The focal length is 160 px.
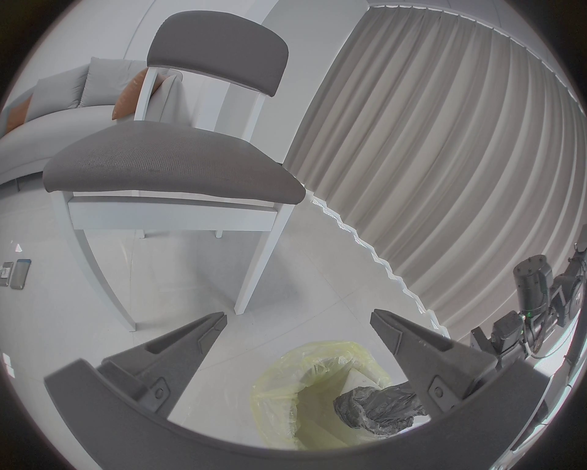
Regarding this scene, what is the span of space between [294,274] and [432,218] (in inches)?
42.66

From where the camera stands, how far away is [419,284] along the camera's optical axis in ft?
3.275

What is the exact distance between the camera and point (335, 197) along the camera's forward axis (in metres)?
1.546

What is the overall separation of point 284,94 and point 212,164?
1.932 m

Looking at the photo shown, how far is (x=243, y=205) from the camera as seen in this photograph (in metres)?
0.228

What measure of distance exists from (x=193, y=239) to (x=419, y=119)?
1.765 meters

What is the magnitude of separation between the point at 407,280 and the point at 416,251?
0.817ft

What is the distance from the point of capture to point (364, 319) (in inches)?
26.85

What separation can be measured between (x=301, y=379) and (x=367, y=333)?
0.579 metres

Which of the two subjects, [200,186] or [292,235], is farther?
[292,235]

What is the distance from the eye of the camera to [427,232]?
947mm

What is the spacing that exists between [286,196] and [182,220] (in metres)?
0.151

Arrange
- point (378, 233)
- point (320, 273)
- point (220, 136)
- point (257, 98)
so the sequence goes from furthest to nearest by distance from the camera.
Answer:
point (378, 233) > point (320, 273) > point (257, 98) > point (220, 136)

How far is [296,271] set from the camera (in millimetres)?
757

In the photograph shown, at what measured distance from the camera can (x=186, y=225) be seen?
195 millimetres

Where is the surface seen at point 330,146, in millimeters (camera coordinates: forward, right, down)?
(1523, 393, -942)

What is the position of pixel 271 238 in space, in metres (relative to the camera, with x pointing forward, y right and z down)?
(0.306, -0.044, 0.006)

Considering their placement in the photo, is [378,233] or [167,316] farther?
[378,233]

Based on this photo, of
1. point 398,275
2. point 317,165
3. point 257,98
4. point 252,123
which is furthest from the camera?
point 317,165

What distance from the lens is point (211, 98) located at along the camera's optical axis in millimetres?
666

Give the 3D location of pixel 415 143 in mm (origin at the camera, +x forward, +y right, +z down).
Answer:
(965, 984, -740)

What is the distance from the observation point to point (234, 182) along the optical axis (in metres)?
0.177
